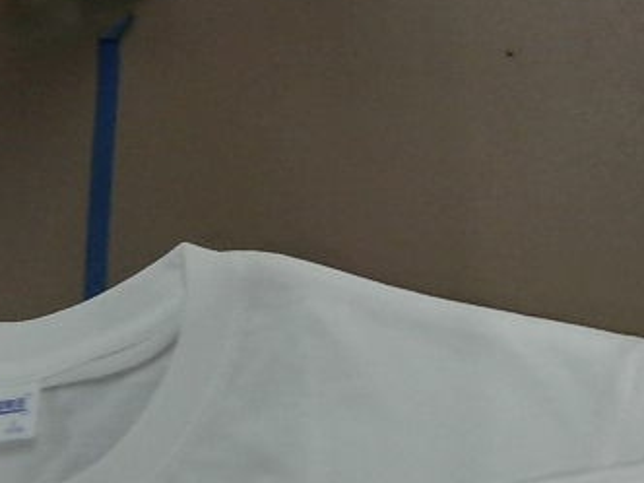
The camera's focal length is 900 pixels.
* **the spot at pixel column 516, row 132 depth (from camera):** 15.4 inches
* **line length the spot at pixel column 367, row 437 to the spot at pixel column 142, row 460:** 3.7 inches
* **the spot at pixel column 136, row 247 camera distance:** 15.8 inches
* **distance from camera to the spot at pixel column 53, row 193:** 16.2 inches
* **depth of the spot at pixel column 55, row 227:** 16.1 inches
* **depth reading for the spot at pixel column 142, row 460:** 15.0 inches
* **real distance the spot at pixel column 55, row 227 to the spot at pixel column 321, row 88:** 5.3 inches
